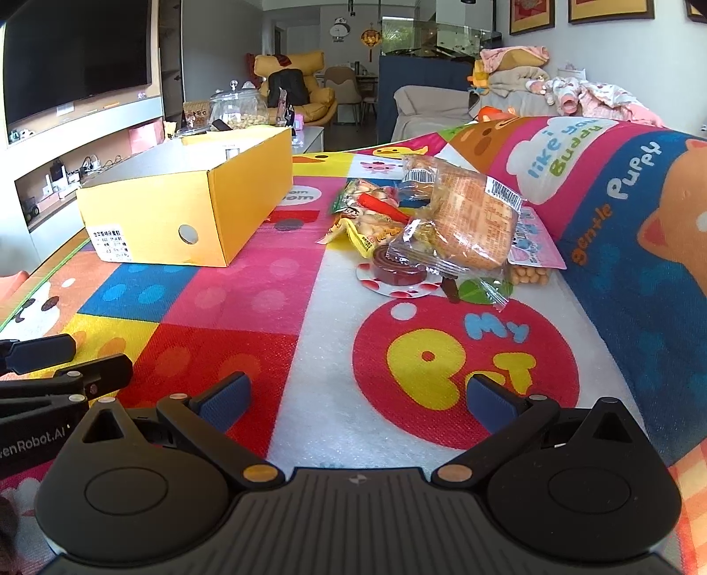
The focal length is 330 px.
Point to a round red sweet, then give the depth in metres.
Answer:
(398, 270), 0.214 metres

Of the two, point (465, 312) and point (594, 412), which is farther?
point (465, 312)

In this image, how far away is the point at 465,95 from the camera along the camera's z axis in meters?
1.876

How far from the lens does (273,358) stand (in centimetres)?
16.9

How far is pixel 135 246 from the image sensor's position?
23.2cm

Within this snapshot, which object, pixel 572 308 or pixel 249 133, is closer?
pixel 572 308

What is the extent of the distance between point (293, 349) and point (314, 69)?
3.001 metres

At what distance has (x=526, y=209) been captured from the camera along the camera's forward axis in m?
0.280

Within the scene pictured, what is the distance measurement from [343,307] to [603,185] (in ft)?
0.721

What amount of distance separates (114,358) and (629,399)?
0.914 feet

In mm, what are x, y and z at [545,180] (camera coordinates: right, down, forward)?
(182, -115, 268)

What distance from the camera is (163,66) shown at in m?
2.029

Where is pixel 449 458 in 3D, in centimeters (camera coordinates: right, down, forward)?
(3.8, 6.7, 12.4)

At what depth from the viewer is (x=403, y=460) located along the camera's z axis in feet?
0.406

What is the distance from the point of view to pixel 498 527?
4.1 cm

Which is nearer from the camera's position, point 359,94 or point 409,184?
point 409,184

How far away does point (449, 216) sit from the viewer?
198 millimetres

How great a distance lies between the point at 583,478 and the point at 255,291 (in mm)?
208
